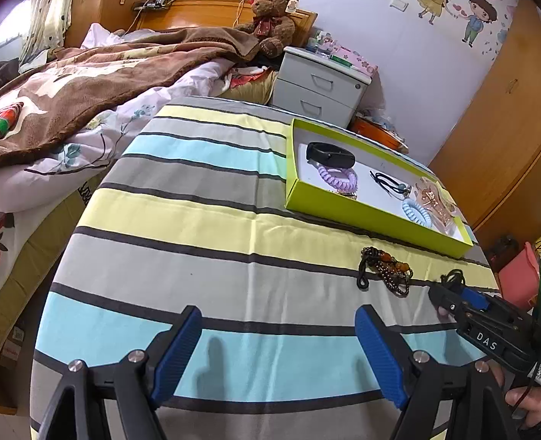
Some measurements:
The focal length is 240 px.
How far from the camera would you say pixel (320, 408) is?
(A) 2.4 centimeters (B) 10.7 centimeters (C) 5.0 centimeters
B
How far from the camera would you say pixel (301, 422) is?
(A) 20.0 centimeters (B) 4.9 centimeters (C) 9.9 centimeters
C
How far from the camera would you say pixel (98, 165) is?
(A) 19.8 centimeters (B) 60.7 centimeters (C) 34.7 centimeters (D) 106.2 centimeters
C
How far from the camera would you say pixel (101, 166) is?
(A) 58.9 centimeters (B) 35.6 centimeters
B
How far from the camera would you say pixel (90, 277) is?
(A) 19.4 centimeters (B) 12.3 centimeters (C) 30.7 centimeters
B
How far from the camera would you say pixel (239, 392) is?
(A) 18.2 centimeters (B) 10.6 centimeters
B
